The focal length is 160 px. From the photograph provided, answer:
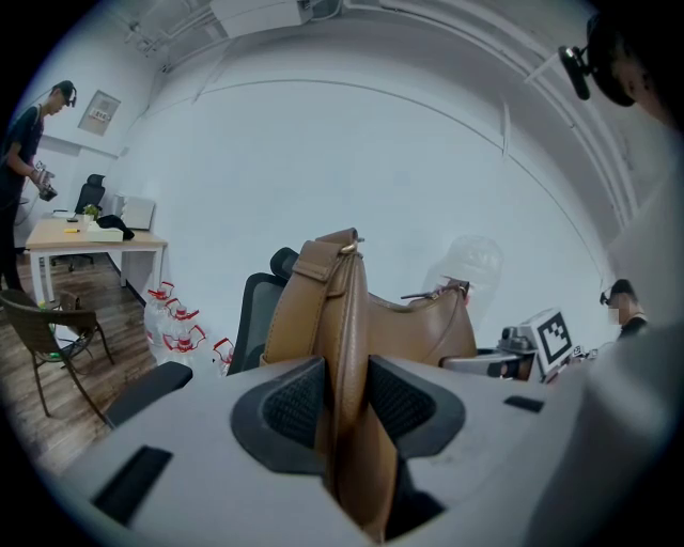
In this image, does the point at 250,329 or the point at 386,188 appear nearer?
the point at 250,329

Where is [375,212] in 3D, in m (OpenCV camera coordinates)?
(0.156, -0.294, 0.733)

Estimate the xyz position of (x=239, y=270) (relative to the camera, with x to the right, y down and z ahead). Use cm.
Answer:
(-56.7, -1.4, 79.7)

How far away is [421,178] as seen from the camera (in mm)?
697

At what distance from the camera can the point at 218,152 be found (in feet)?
2.45

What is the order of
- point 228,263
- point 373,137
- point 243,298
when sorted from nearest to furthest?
point 243,298 → point 373,137 → point 228,263

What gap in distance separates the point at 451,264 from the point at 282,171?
0.93 metres

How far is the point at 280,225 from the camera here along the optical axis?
2.502 ft

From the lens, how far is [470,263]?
20.96 inches

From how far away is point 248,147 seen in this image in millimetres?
735

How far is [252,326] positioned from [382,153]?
1.00 m

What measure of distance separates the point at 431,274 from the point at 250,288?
841 mm

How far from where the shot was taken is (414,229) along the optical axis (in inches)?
28.71

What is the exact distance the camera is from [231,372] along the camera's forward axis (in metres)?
0.47

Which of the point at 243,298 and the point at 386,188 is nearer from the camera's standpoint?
the point at 243,298

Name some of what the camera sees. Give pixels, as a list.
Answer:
- leather (344,311)
- person (27,139)

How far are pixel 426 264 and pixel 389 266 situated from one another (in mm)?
192

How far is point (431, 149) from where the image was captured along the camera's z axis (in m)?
0.67
